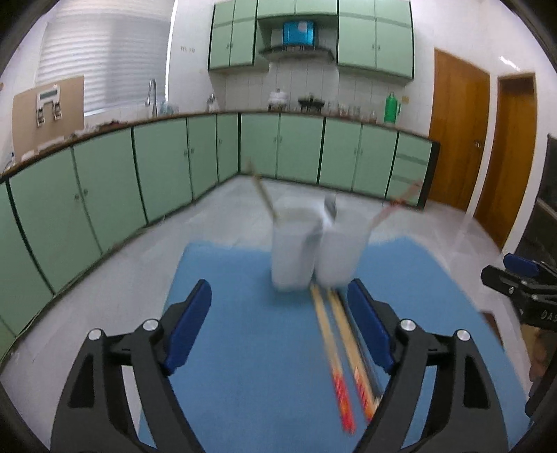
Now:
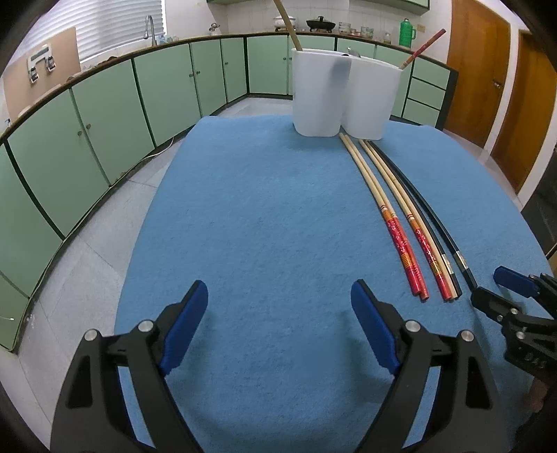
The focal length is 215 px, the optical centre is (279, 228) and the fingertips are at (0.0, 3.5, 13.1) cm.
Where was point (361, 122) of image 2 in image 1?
[330, 273]
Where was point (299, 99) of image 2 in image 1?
[277, 261]
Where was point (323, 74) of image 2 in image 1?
[297, 248]
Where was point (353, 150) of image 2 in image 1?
[319, 306]
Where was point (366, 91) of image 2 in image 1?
[334, 252]
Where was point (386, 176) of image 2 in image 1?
[343, 335]
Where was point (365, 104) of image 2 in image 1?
[334, 259]
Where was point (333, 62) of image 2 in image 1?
[305, 237]
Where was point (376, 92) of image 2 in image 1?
[344, 252]
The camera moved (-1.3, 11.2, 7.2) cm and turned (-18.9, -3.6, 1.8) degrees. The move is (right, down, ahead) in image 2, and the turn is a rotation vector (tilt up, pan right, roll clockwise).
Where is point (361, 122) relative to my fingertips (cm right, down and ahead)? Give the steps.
Same point in image 1: (330, 273)
Lens distortion: too large to triangulate
Estimated depth: about 26.5 cm
Right of the camera: about 11.7 cm
Down from the camera: about -15.3 cm
Offset = (right, down, depth) - fingertips = (11.7, -15.3, 26.5) - (0.0, 3.5, 13.1) = (11.7, -18.8, 13.4) cm
Is that point where the fingertips would close? no
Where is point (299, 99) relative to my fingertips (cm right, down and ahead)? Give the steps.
Same point in image 1: (277, 261)
Lens distortion: too large to triangulate
Estimated depth: about 24.1 cm
Right of the camera: about 2.6 cm
Down from the camera: about -16.6 cm
Offset = (right, down, depth) - fingertips = (2.6, -16.6, 24.1) - (0.0, 3.5, 13.1) = (2.6, -20.1, 11.0) cm
Is that point where the fingertips would close? no
